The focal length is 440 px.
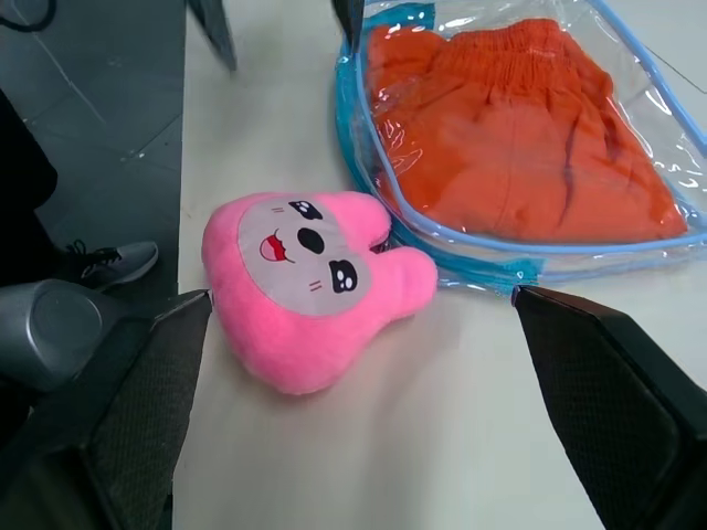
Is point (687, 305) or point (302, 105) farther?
point (302, 105)

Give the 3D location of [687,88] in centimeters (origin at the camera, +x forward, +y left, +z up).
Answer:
(31.7, -24.9, 12.9)

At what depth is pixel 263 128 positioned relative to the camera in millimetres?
299

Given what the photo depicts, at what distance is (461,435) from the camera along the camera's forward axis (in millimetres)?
183

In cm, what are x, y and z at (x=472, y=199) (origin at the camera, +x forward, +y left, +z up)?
(23.2, -6.6, 3.5)

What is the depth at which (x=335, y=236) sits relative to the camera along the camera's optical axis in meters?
0.183

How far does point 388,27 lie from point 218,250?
22.9 centimetres

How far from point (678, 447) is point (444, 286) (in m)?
0.166

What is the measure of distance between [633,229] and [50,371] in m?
0.398

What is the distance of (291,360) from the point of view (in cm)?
15.5

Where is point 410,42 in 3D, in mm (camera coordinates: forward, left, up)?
(302, -44, 155)

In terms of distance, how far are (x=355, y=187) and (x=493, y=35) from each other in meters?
0.155

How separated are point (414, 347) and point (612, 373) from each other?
142mm

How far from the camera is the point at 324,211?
0.192 meters

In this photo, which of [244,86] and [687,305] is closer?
[687,305]

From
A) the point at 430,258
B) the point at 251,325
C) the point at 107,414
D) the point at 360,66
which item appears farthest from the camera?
the point at 360,66

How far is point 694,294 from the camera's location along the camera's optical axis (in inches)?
8.48

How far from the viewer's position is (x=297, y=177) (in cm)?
27.0

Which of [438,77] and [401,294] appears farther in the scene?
[438,77]

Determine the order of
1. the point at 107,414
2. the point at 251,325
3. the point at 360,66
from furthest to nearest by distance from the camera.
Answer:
the point at 360,66 > the point at 251,325 > the point at 107,414

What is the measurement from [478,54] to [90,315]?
37.7 centimetres

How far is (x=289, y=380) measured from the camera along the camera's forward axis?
158mm

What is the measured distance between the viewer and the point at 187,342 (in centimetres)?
8.6
